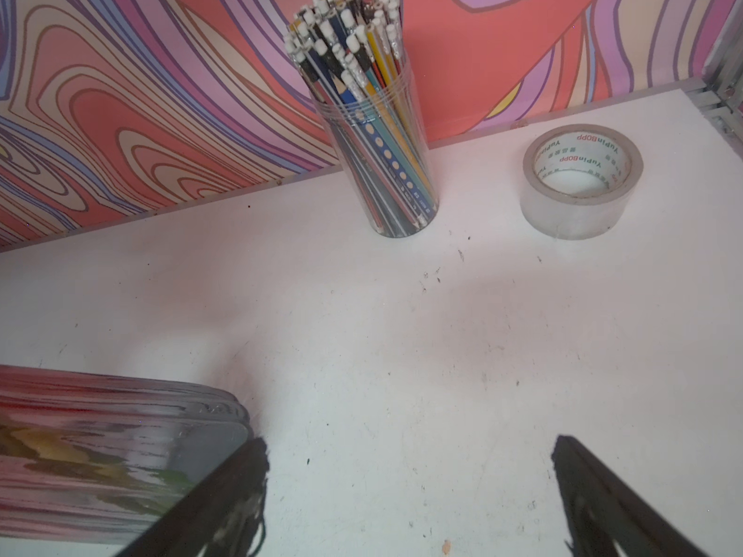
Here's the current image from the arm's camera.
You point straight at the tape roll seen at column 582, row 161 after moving 17.5 centimeters right and 4.0 centimeters up.
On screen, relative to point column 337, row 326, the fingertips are lower.
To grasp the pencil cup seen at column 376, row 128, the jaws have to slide left.
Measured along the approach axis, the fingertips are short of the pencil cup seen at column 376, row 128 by 21.0 centimeters.
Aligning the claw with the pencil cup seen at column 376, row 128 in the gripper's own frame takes 3.1 centimeters left and 7.3 centimeters up.
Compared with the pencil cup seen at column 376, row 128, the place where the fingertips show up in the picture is lower.
